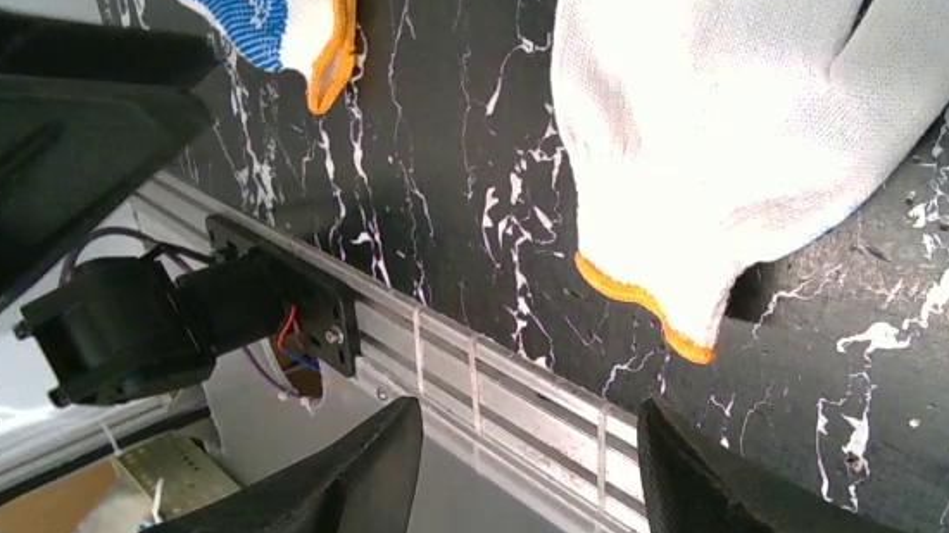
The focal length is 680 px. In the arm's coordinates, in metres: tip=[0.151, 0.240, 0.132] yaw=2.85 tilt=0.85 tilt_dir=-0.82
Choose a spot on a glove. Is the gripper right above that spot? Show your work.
Glove: at (744, 78)
Where the gripper would land: (785, 265)
Gap right in the picture ~ -0.021 m
Gap up in the picture ~ 0.059 m
Picture right, in the arm's axes = (cos(yaw), sin(yaw)) = (cos(2.85), sin(2.85)) = (-0.958, 0.287)
Picture up, in the arm's axes = (-sin(yaw), cos(yaw)) = (-0.287, -0.958)
Move = gap right * picture right + gap up * picture up = -0.021 * (-0.958, 0.287) + 0.059 * (-0.287, -0.958) = (0.003, -0.063) m
New position = tip + move = (0.151, 0.240) + (0.003, -0.063) = (0.154, 0.177) m
Length of the move = sqrt(0.003**2 + (-0.063)**2) = 0.063 m
Lined up (within 0.02 m)? 0.063 >= 0.02, so no
